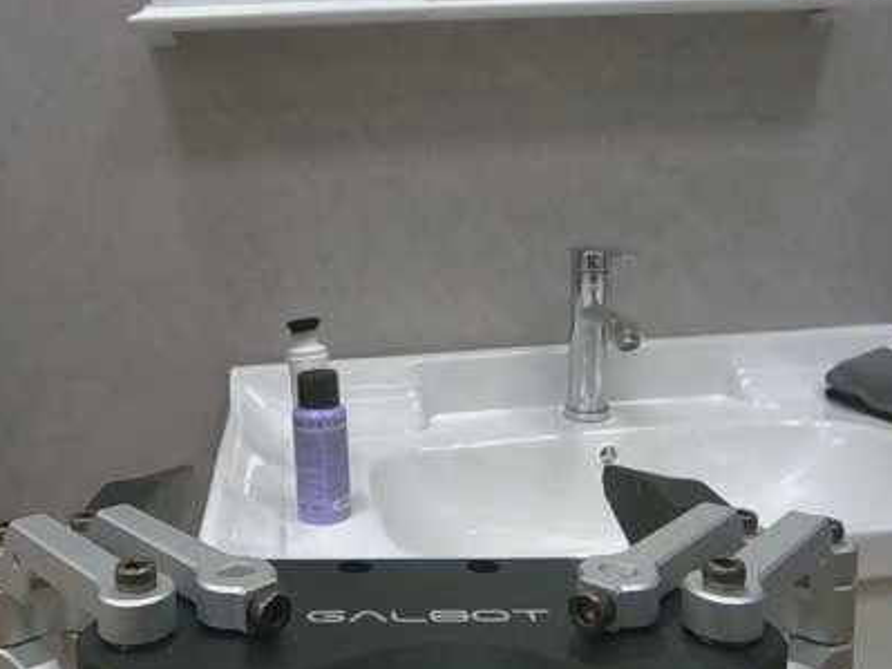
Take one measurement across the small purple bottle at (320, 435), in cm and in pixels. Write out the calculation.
True size ~ 12.6 cm
Opposite edges: (317, 369), (324, 524)
Size in pixels = sqrt((324 - 317)**2 + (524 - 369)**2) = 155 px
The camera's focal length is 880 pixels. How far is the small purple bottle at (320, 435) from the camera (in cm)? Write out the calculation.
Depth = focal length * true size / size in pixels = 880 * 12.6 / 155 = 71.5 cm
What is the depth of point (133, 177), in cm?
99.3
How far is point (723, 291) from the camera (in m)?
1.055
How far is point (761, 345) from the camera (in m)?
1.041
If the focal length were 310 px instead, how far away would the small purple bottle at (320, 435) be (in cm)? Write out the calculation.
Depth = focal length * true size / size in pixels = 310 * 12.6 / 155 = 25.2 cm
